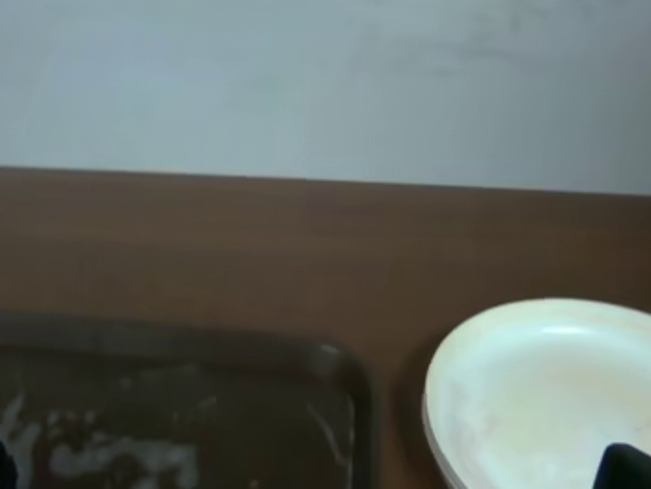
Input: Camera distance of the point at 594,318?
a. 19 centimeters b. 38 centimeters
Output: b
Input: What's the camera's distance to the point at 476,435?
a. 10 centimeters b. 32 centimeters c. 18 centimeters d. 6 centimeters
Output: b
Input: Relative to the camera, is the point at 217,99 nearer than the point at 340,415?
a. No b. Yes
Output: a
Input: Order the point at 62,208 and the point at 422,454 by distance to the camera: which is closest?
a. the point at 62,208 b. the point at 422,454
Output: b
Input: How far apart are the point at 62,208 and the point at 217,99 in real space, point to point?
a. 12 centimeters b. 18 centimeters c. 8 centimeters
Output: b
